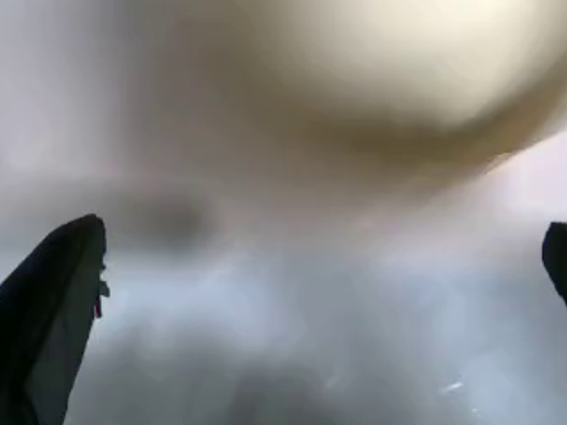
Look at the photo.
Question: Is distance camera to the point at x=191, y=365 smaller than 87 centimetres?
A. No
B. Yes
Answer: B

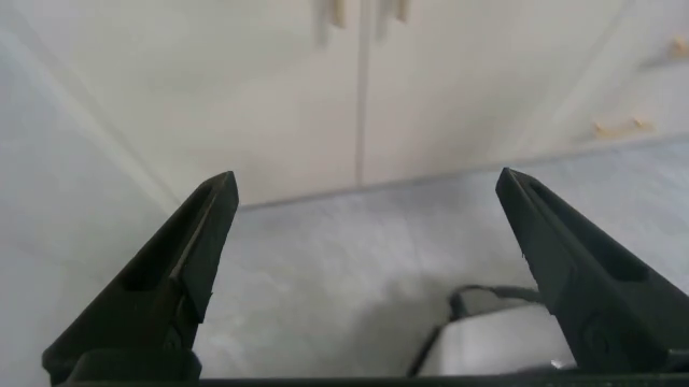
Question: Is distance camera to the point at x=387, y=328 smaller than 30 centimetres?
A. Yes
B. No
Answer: B

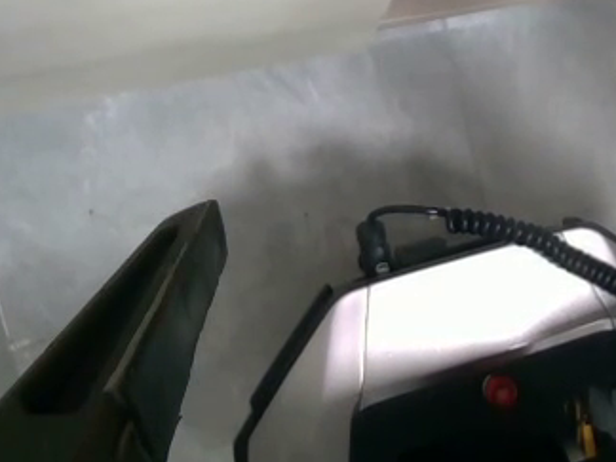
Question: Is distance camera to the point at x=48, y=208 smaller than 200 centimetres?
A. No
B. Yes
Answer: B

